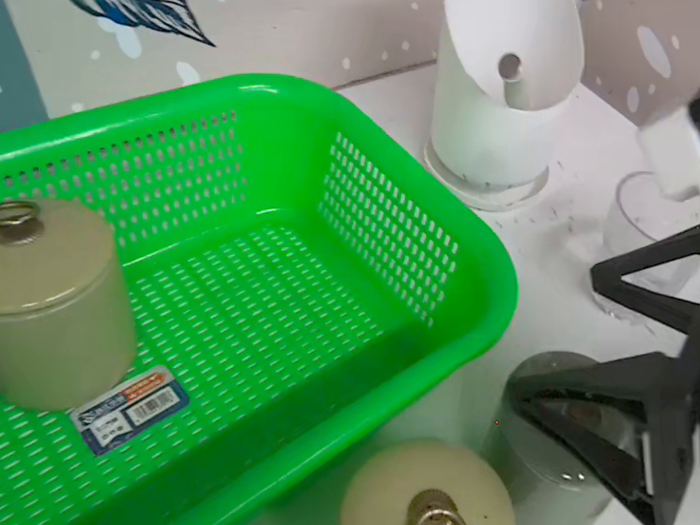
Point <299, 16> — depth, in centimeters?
around 66.1 cm

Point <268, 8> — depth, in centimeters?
around 63.9 cm

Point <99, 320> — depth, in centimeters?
around 38.3 cm

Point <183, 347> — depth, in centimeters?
around 44.7 cm

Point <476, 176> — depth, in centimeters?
around 53.7 cm

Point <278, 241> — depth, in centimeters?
around 51.5 cm

